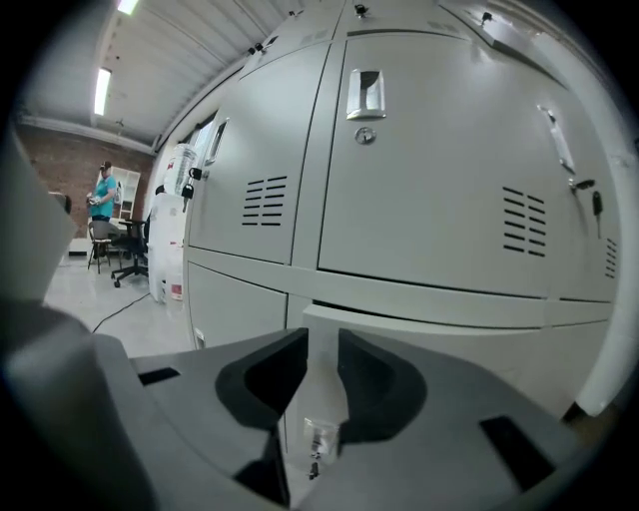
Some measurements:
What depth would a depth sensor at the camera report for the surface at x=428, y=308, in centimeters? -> 10.9
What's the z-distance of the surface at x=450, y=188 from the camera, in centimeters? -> 10.0
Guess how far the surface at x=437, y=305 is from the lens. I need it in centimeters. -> 10.6
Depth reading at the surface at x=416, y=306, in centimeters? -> 11.3
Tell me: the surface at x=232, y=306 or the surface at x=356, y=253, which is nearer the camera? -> surface at x=356, y=253
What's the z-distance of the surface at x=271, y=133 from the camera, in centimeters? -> 16.8
